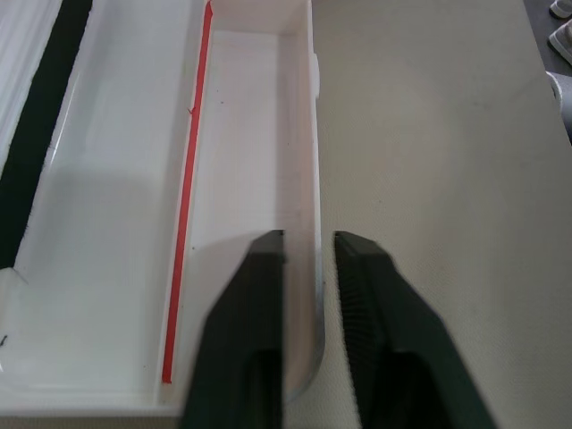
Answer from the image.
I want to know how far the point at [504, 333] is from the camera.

The distance between the lens and the point at [504, 333] is 0.113 metres.

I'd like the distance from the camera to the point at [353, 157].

Measured from the camera, the point at [353, 157] is 0.133 metres away.

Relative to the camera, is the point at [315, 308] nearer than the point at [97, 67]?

Yes

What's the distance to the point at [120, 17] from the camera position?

The photo places the point at [120, 17] at a depth of 0.136 metres.

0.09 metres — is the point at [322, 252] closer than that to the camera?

No

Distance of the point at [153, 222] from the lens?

The estimated depth of the point at [153, 222] from the camera is 0.111 metres.

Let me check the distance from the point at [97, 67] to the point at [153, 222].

The point at [97, 67] and the point at [153, 222] are 0.064 metres apart.

